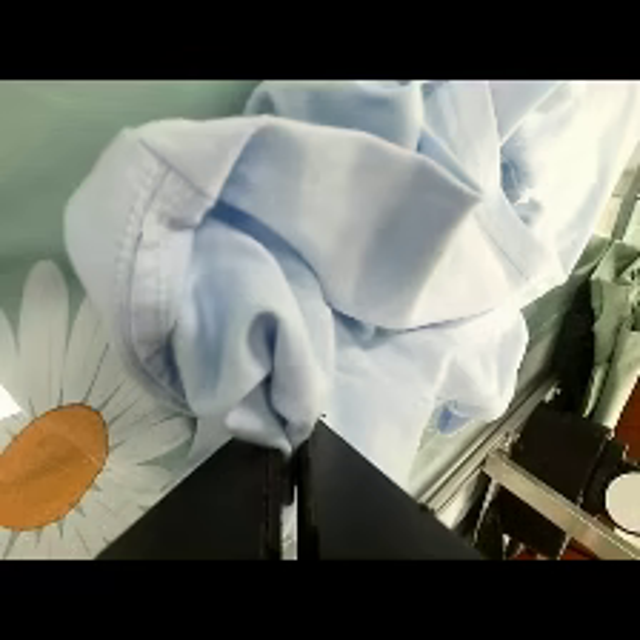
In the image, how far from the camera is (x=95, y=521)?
21.6 cm

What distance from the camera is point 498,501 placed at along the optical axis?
0.68 metres

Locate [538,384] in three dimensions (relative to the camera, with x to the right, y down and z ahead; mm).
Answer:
(245, 54, 699)

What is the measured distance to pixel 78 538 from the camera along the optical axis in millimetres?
212

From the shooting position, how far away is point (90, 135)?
16.5cm

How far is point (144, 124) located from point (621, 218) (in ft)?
2.27

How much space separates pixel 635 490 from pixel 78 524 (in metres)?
0.55

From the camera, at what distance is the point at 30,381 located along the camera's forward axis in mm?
176

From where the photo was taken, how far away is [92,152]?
167 millimetres

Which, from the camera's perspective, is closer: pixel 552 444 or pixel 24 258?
pixel 24 258

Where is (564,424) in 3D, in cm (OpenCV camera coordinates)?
(25.7, 9.0, 66.2)

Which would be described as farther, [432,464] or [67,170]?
[432,464]

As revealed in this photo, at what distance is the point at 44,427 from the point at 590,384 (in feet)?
2.12

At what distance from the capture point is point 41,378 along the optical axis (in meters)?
0.18

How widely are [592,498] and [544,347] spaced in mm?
147

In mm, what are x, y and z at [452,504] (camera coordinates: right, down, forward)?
(131, 147, 583)

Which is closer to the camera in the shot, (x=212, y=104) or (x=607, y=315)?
(x=212, y=104)

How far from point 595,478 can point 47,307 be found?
58.5 cm

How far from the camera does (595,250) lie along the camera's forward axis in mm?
691

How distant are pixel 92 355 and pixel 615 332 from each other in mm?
611

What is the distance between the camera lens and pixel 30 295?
6.58 inches
